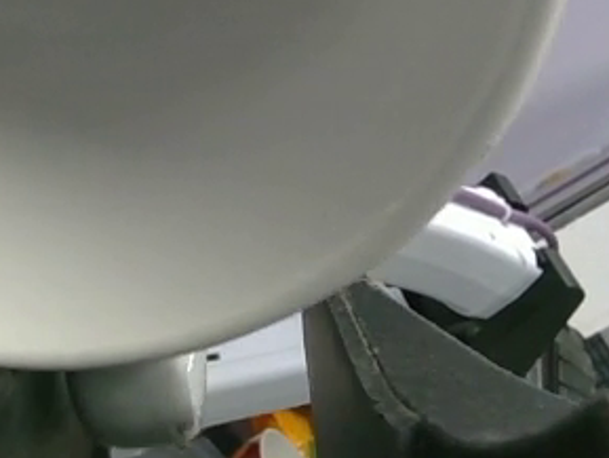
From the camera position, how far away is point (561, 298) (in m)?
0.479

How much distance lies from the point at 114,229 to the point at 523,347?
0.434 m

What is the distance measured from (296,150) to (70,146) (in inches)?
1.33

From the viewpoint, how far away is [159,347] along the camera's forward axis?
0.280 ft

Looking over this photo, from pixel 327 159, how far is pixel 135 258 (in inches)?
0.96

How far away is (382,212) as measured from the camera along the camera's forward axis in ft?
0.263

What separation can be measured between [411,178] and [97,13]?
0.236 feet

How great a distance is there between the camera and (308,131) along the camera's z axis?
0.096 meters

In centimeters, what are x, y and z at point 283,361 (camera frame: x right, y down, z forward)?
(-1.3, 7.6, 49.3)

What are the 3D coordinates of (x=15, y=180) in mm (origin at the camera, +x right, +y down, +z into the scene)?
(-37, -6, 103)

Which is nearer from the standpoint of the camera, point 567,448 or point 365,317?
point 567,448

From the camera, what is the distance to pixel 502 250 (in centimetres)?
45.9

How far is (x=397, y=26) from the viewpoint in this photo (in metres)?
0.090

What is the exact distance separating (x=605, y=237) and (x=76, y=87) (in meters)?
2.686

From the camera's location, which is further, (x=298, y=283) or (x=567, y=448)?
(x=298, y=283)

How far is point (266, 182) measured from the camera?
0.095m

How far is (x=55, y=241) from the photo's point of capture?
96 mm

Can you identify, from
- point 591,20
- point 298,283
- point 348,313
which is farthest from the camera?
point 591,20

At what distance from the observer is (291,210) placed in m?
0.090

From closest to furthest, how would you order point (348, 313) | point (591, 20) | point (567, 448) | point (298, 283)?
point (567, 448), point (298, 283), point (348, 313), point (591, 20)

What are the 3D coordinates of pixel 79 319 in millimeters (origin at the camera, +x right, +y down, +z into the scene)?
(-24, 10, 87)

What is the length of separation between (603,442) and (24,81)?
10.3cm
